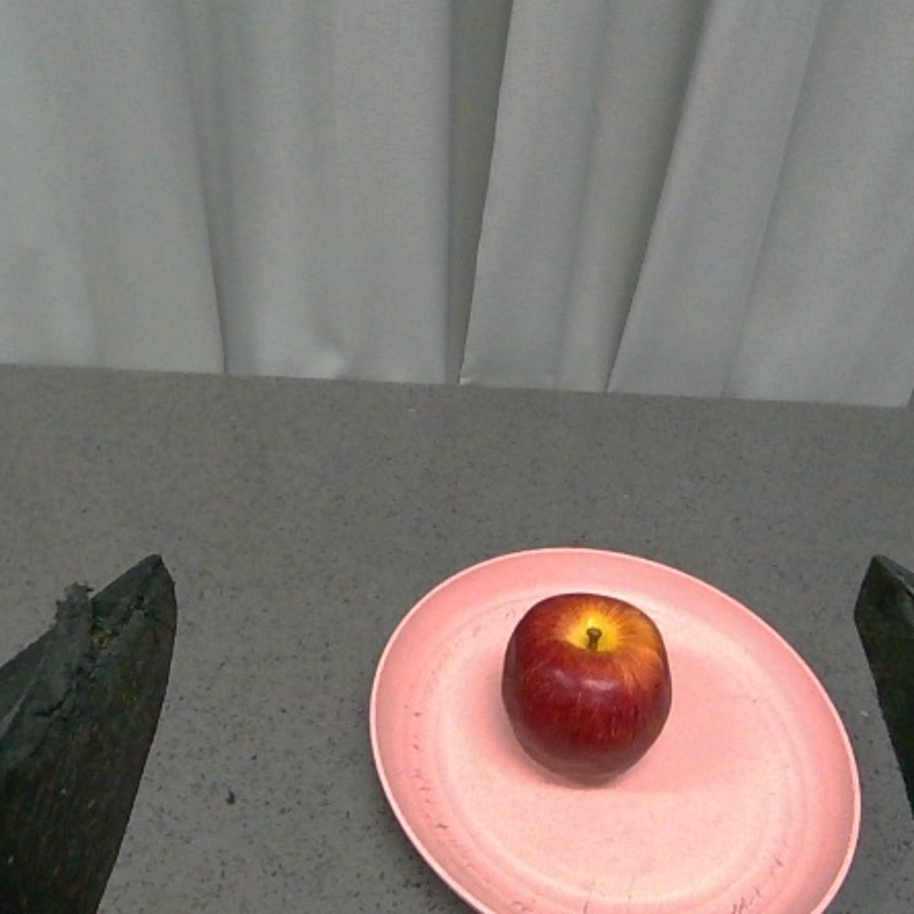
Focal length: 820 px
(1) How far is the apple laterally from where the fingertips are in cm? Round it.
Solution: 5 cm to the right
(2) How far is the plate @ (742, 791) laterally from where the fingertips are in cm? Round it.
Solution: 14 cm to the right
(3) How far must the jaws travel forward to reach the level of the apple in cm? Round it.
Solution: about 17 cm
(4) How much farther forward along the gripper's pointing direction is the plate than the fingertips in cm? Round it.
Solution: about 17 cm
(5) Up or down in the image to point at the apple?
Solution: down
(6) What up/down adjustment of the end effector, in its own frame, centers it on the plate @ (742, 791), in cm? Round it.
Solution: 27 cm down
